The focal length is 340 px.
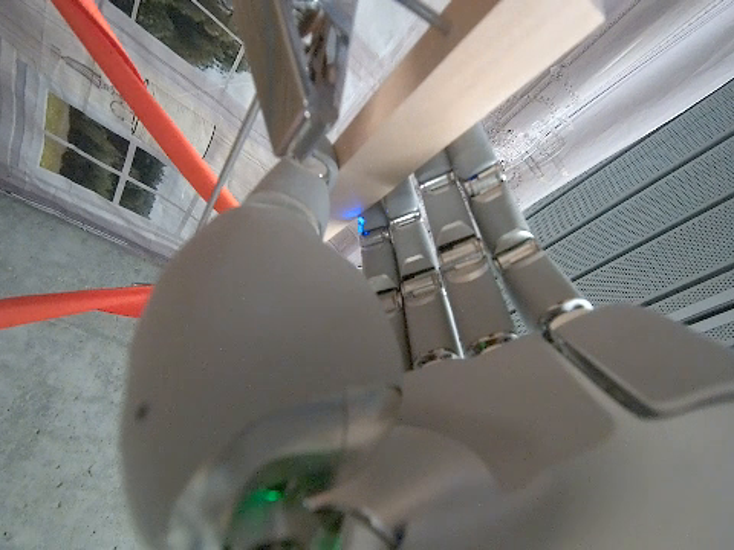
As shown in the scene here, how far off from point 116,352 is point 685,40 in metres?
1.12

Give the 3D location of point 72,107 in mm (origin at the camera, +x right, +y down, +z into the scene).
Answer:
(-488, -255, 579)

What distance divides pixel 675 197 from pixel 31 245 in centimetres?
182.3

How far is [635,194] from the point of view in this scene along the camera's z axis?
4.097 feet

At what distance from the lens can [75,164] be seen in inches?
25.84

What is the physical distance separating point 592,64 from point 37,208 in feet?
3.47

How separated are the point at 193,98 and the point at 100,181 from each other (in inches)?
11.52

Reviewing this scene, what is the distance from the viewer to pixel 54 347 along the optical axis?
2.248 ft

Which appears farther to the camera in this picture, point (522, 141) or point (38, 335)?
point (38, 335)

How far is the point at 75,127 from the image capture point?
0.60 meters

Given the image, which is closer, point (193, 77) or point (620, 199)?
point (193, 77)

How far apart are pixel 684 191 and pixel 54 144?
1.71m

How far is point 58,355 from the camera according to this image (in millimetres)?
684

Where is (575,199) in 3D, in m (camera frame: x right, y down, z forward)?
(0.871, -0.289, 1.411)

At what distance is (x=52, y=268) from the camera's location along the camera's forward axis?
0.75 m

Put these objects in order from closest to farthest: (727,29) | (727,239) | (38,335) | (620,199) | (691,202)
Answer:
(727,29), (38,335), (727,239), (691,202), (620,199)

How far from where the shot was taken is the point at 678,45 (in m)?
0.46

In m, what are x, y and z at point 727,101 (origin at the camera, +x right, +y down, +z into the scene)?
(1.194, -0.527, 1.121)

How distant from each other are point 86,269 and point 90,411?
0.30 meters

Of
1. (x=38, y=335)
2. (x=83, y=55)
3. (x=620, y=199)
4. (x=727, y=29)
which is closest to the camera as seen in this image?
(x=727, y=29)

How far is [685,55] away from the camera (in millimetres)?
474

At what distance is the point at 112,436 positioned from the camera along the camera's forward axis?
0.68 metres

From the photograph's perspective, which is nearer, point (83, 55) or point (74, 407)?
point (83, 55)
